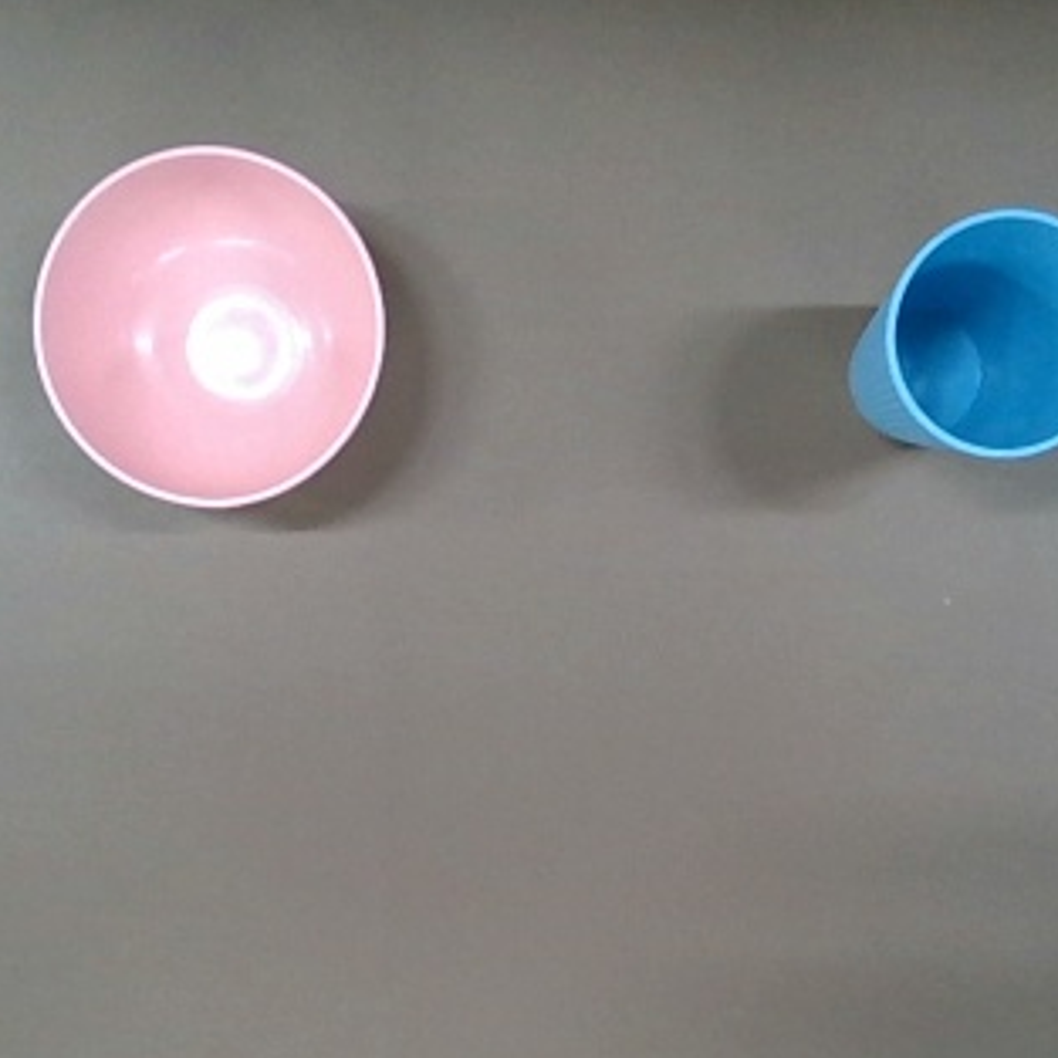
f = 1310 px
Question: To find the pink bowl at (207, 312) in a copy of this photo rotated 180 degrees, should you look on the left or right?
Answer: right

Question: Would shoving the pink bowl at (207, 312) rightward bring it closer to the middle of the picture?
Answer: yes

